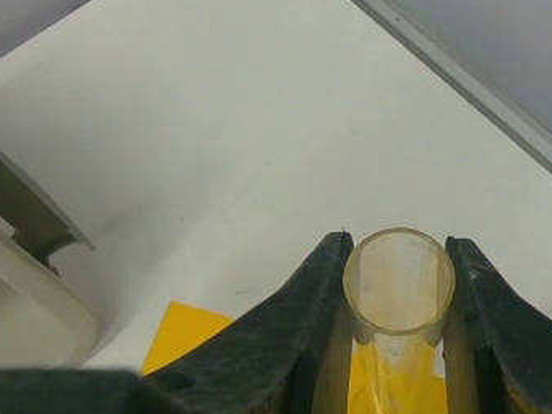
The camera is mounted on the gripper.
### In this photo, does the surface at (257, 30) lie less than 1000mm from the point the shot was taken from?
yep

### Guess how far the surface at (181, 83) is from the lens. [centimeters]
47.4cm

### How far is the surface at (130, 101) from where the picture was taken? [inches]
18.7in

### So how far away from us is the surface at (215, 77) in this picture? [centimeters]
47.1cm

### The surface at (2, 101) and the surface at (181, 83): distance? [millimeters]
115mm

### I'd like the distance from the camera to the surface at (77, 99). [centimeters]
48.1cm

